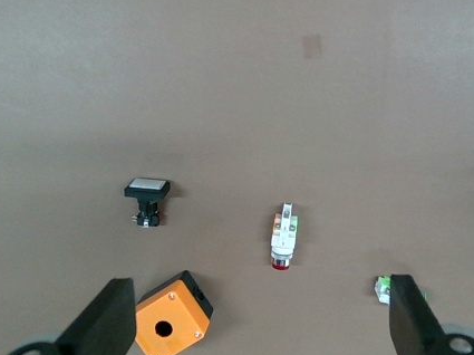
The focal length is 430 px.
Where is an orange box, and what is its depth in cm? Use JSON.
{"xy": [173, 314], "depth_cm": 52.8}
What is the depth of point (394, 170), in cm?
57.2
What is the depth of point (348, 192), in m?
0.576
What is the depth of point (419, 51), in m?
0.555
